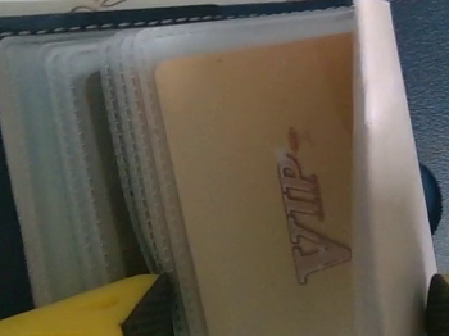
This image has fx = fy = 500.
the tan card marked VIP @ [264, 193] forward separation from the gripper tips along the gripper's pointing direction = 1.0 cm
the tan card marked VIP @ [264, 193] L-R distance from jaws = left: 0.7 cm
